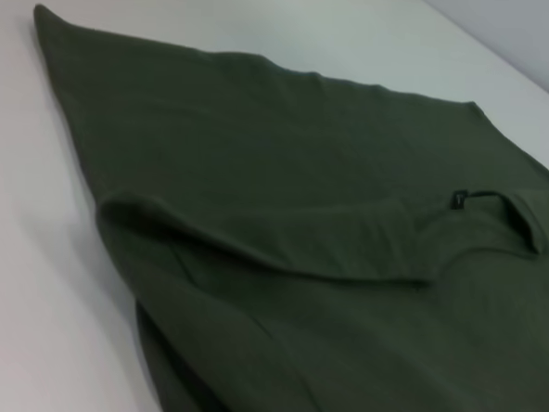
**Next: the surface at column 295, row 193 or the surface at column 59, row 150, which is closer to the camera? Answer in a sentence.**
Comparing how far the surface at column 295, row 193 and the surface at column 59, row 150 are from the camera, the nearer is the surface at column 59, row 150.

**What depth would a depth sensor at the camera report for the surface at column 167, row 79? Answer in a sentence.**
The distance between the lens and the surface at column 167, row 79 is 44.2 centimeters.

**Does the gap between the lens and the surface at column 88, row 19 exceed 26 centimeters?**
yep

